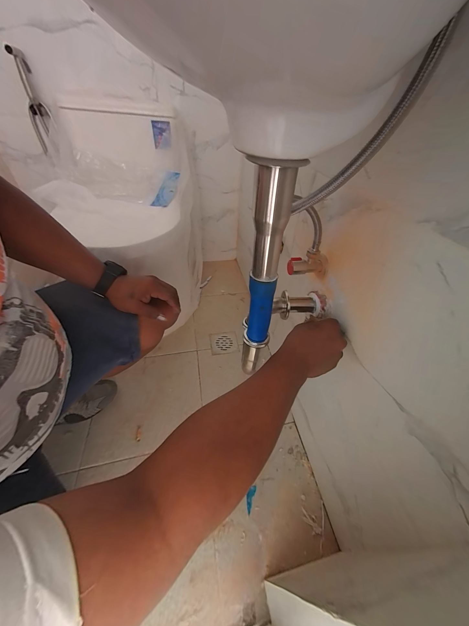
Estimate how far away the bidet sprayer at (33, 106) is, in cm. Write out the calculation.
Endpoints: (8, 44), (49, 155)
Real span ~ 37.8 cm
Span in pixels = sqrt((49 - 8)**2 + (155 - 44)**2) = 118 px
Focal length ~ 230 px
Distance = focal length * real span / span in pixels = 230 * 37.8 / 118 = 73.7 cm
